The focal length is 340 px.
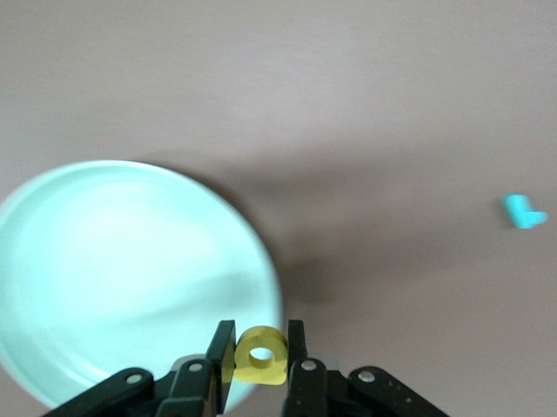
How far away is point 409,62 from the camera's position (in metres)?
0.207

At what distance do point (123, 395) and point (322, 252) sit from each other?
15.8 centimetres

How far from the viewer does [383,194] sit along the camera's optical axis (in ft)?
0.741

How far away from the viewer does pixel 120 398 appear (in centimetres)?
9.9

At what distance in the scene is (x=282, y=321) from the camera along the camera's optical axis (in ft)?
0.816

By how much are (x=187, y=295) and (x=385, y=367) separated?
0.159 metres

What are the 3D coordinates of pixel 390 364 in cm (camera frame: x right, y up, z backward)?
(8.3, -11.6, -25.5)

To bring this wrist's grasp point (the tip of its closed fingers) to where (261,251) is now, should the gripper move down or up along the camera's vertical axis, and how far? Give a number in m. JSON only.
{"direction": "up", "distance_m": 0.035}

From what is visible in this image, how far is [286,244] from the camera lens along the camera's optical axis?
0.235 m

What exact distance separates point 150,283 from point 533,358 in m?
0.288

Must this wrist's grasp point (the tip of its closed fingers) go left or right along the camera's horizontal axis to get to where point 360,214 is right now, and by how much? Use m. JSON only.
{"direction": "right", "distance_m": 0.064}

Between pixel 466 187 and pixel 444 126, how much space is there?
44 mm

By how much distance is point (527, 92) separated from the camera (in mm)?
209

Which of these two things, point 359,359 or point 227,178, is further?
point 359,359

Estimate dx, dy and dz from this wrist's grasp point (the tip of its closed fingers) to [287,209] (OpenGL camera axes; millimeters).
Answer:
(15, 64, -65)

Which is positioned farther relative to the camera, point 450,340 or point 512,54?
point 450,340

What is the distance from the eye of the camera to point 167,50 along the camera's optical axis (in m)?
0.209

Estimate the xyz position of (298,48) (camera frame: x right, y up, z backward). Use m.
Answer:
(0.010, 0.101, -0.207)

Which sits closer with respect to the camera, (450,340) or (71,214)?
(71,214)

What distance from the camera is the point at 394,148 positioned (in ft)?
0.719

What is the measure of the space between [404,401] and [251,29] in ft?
0.675

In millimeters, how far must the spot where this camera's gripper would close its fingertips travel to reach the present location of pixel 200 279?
86

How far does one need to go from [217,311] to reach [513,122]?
0.234 m

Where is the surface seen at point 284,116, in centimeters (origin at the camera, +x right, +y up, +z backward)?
(0.2, 6.1, -21.6)

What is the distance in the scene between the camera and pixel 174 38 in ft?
0.679
